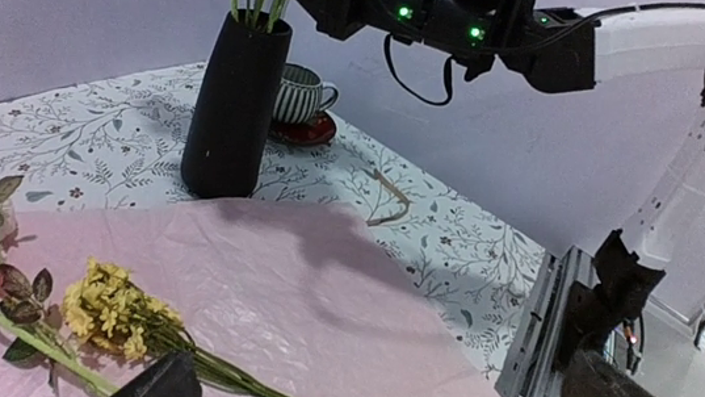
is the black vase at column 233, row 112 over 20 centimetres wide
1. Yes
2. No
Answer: 2.
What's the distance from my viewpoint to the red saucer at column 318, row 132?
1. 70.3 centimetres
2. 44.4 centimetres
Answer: 1.
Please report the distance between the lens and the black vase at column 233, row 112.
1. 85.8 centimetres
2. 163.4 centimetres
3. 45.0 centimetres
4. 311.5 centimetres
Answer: 3.
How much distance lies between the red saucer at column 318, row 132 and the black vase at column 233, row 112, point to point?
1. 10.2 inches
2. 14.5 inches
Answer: 1.
